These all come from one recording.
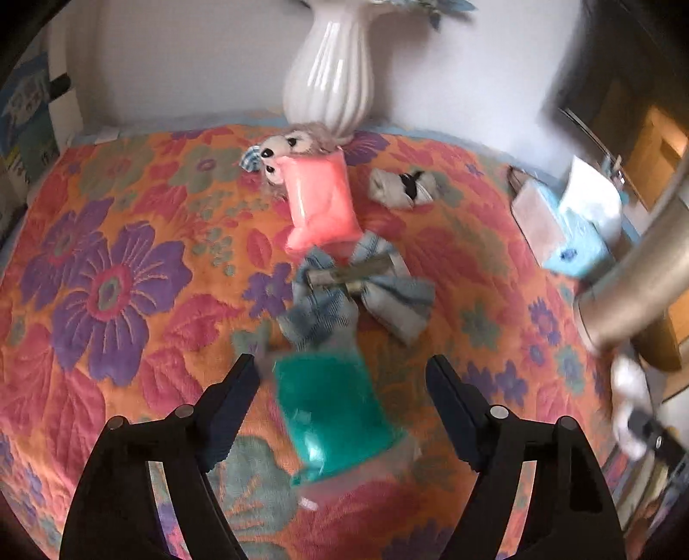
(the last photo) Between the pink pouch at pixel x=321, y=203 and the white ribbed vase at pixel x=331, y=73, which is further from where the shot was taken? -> Of the pair the white ribbed vase at pixel x=331, y=73 and the pink pouch at pixel x=321, y=203, the one farther out is the white ribbed vase.
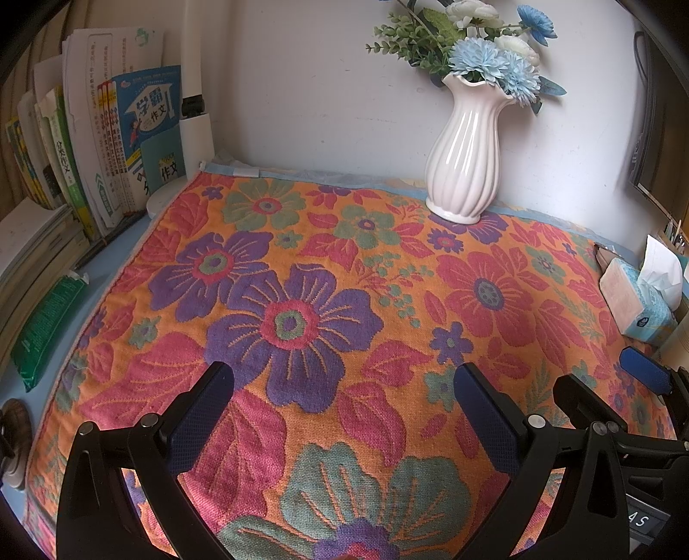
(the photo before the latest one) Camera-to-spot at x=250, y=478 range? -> Seen from the camera, the spot at x=250, y=478 lies at a depth of 0.089m.
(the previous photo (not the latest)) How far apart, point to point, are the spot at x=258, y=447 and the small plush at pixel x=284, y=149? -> A string stretched from the spot at x=258, y=447 to the small plush at pixel x=284, y=149 would measure 0.167m.
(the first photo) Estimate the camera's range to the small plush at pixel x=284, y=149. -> The distance from the camera to the small plush at pixel x=284, y=149 is 0.149m.
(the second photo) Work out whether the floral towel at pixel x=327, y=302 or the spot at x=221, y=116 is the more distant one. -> Comparing the spot at x=221, y=116 and the floral towel at pixel x=327, y=302, the more distant object is the spot at x=221, y=116.
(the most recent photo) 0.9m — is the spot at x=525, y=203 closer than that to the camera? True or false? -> true
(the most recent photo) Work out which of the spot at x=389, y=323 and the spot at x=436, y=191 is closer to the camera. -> The nearer to the camera, of the spot at x=389, y=323 and the spot at x=436, y=191, is the spot at x=389, y=323.
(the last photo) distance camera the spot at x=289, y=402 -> The range from the camera to the spot at x=289, y=402 is 0.132m.
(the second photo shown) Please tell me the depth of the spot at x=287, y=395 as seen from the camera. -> The distance from the camera to the spot at x=287, y=395 comes out to 0.134m.
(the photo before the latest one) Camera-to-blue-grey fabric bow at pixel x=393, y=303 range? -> Seen from the camera, the blue-grey fabric bow at pixel x=393, y=303 lies at a depth of 0.140m.
